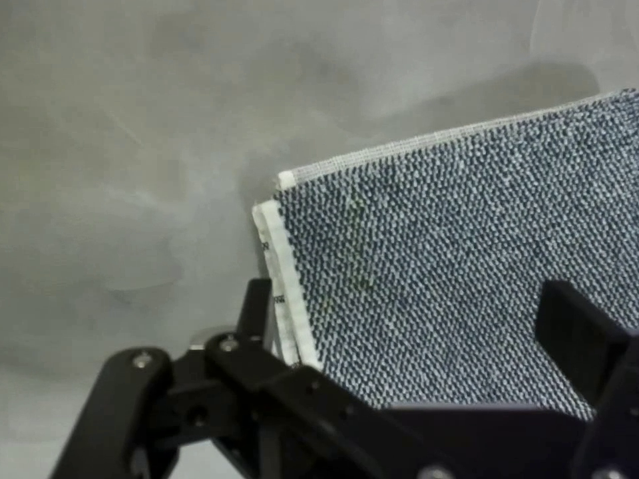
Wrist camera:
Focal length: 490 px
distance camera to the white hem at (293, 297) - 21.6 cm.
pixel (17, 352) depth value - 21.9 cm.
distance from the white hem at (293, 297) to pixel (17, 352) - 12.7 cm.
